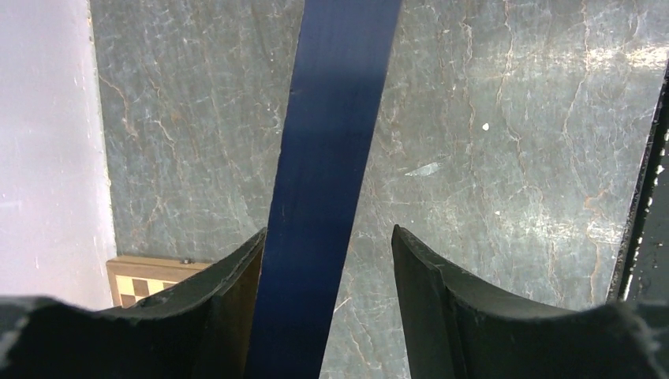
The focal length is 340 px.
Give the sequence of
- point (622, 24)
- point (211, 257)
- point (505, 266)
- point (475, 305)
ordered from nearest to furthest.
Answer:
1. point (475, 305)
2. point (622, 24)
3. point (505, 266)
4. point (211, 257)

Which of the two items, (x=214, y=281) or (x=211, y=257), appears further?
(x=211, y=257)

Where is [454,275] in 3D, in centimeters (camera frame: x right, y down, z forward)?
(3.1, 2.3, 9.2)

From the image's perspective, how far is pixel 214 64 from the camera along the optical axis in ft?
1.479

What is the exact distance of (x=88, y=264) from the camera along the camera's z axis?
554mm

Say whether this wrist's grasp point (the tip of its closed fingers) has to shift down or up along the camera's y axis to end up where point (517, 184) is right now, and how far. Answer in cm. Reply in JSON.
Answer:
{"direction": "up", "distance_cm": 2.6}

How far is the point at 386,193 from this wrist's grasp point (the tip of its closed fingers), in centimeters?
27.8

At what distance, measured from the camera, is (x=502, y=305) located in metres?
0.067

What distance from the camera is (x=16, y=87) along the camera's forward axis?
1.442ft

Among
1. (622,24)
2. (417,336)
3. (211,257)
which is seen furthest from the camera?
(211,257)

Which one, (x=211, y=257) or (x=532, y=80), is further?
(x=211, y=257)

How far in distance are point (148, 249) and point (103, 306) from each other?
144 millimetres

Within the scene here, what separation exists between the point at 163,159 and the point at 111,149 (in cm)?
10.0

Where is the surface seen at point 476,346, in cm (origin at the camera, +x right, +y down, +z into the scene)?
(2.4, 2.8, 6.1)

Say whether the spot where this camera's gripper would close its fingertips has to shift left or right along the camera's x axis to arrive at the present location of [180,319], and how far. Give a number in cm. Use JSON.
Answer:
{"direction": "left", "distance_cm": 2.5}

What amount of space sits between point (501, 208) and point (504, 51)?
0.168 meters

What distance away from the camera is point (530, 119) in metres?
0.359

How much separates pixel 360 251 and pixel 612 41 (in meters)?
0.346

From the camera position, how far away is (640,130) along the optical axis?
33.4 cm

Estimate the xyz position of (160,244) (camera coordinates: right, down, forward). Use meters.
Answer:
(-0.287, 0.085, 0.543)

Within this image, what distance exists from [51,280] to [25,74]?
29.2 cm

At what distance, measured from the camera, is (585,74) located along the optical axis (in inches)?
13.28

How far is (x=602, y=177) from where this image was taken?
351mm

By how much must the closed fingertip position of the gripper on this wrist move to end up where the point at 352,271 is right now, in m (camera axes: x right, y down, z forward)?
(0.018, 0.088, 0.307)

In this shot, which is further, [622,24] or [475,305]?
[622,24]

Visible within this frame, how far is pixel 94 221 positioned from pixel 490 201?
599mm

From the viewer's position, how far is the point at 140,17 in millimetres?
469
